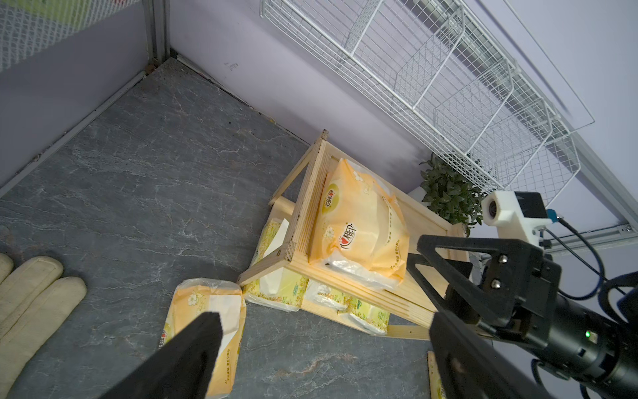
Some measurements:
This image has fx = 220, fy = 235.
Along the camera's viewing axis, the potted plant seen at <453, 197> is 50.4 cm out.
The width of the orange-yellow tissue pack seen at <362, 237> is 11.1 cm.
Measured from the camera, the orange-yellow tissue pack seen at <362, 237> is 22.8 cm away.
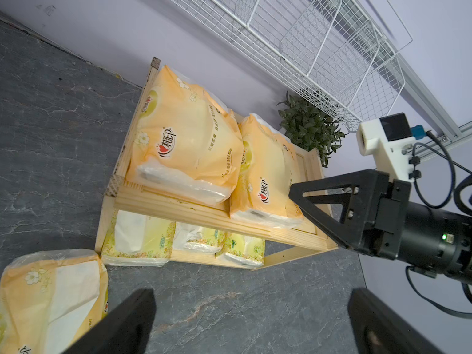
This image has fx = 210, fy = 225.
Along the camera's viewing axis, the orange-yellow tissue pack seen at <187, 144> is 19.7 cm out.
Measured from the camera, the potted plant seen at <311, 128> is 49.1 cm away.
